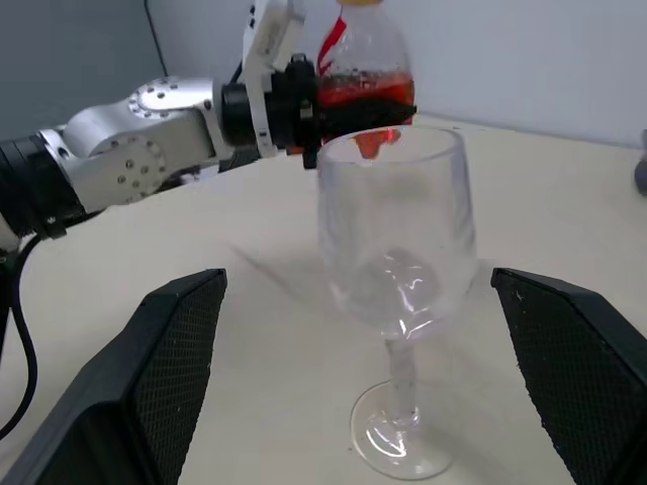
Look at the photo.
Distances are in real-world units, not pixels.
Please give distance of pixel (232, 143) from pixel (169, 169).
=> Best guess: 4.9 centimetres.
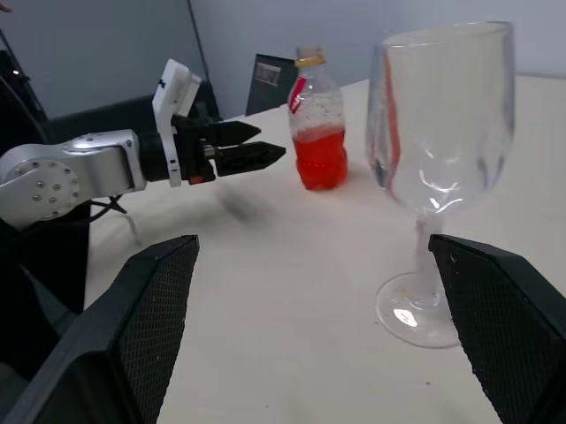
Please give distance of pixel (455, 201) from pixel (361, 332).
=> Best guess: 11.6 centimetres.
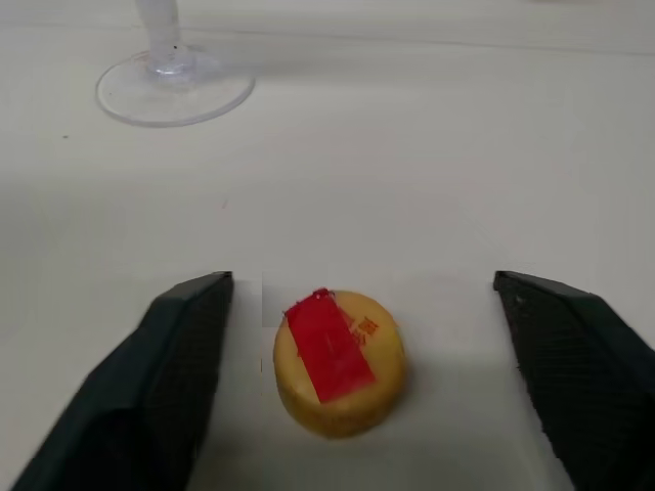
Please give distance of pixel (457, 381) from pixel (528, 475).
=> Best guess: 2.2 centimetres.
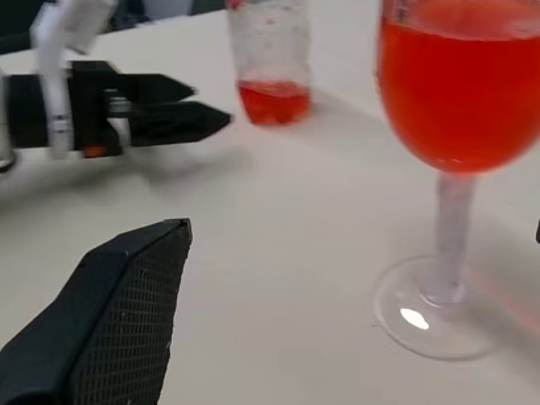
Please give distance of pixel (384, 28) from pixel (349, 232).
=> Best guess: 15.5 centimetres.
